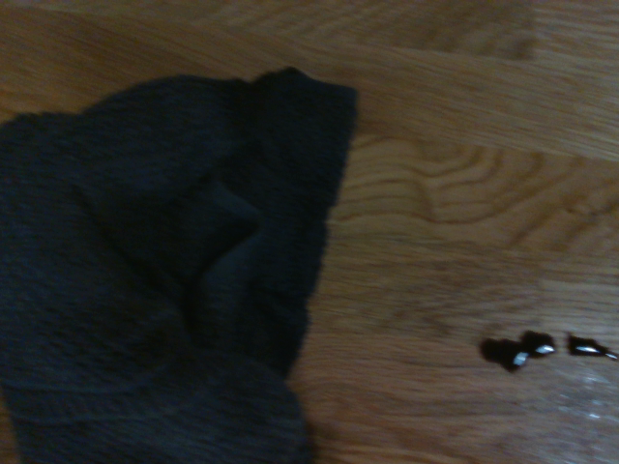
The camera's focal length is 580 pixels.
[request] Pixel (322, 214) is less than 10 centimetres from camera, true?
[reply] no
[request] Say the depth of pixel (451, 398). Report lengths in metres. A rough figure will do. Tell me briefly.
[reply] The camera sees pixel (451, 398) at a depth of 0.26 metres.
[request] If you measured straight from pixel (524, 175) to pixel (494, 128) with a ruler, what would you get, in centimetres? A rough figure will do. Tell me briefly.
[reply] The distance from pixel (524, 175) to pixel (494, 128) is 3 centimetres.
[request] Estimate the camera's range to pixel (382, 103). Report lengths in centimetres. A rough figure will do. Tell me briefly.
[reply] The distance between the lens and pixel (382, 103) is 29 centimetres.
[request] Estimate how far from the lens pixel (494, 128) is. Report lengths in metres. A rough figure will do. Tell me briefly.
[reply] The distance from the camera to pixel (494, 128) is 0.29 metres.
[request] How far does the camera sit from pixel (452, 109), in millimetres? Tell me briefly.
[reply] From the lens, pixel (452, 109) is about 292 millimetres away.
